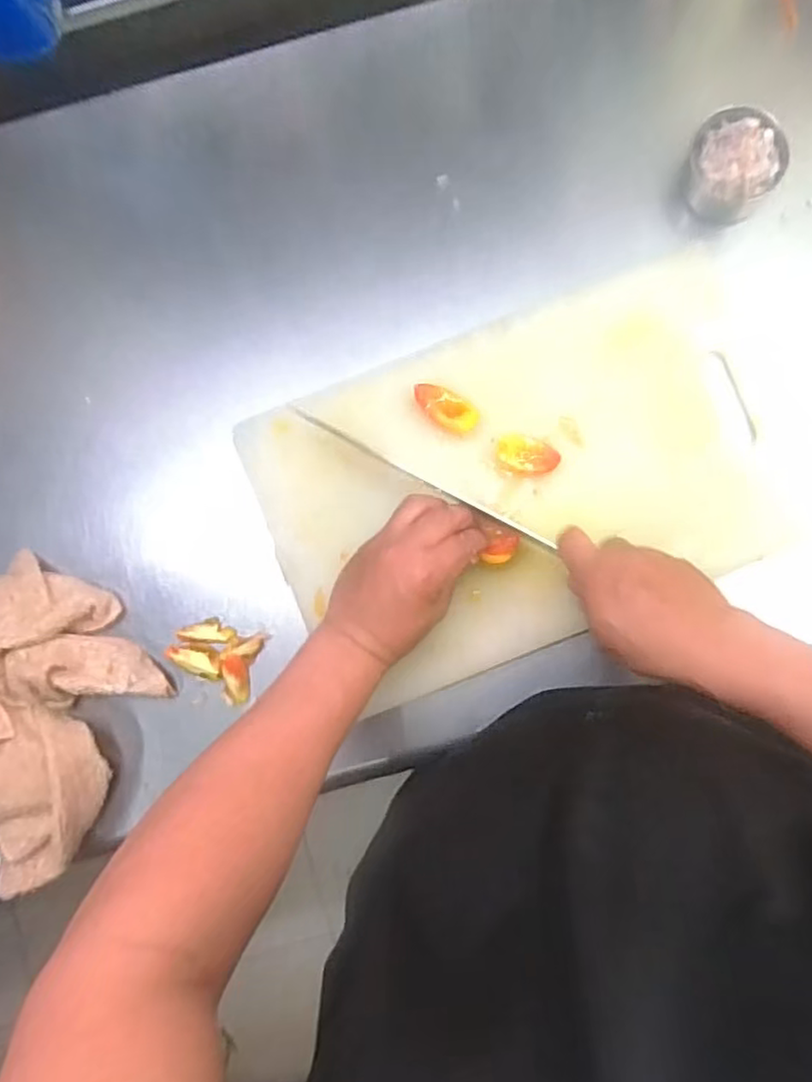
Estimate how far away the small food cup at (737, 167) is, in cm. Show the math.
Opposite edges: (733, 107), (733, 225)
Real size ≈ 9.0 cm
Size in pixels = 225 − 107 = 118 px
Focal length ≈ 670 px
Depth = focal length × real size / size in pixels = 670 × 9.0 / 118 = 51.1 cm
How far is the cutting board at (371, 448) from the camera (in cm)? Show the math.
Opposite edges: (285, 582), (744, 402)
Real size ≈ 38.7 cm
Size in pixels = √((744 − 285)² + (582 − 402)²) = 493 px
Depth = focal length × real size / size in pixels = 670 × 38.7 / 493 = 52.6 cm
